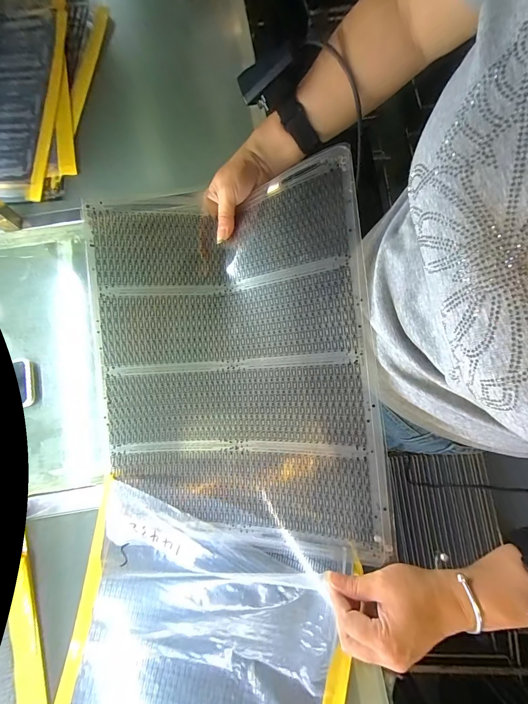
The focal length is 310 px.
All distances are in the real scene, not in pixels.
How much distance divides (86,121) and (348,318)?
0.712 meters

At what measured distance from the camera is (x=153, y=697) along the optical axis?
0.414 meters

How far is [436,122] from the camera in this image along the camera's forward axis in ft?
0.580

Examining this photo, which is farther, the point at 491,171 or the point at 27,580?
the point at 27,580

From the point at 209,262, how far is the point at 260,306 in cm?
9.6

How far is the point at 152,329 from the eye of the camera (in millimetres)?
405

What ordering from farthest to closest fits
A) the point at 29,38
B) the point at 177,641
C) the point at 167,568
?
1. the point at 29,38
2. the point at 177,641
3. the point at 167,568

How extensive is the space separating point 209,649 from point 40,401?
447 mm

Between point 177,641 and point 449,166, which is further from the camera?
point 177,641

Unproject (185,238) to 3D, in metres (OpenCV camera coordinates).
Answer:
(-0.103, -0.149, 0.400)

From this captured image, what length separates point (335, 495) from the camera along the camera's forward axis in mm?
341

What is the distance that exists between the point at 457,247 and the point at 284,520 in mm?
337

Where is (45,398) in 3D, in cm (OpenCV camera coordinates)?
(-36.4, 7.7, 50.8)

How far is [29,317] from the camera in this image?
1.754 feet

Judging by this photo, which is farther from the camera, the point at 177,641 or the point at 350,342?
the point at 177,641

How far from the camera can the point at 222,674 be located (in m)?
0.421

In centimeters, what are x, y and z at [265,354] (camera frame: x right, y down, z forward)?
(0.2, 0.3, 38.4)

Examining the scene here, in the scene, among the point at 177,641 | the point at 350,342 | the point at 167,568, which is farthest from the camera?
the point at 177,641

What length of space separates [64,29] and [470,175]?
936 millimetres

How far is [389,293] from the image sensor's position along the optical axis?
29.1 cm

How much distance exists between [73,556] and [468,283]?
1.935ft

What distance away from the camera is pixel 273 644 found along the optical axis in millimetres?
399

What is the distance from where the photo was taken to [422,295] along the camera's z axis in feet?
0.865
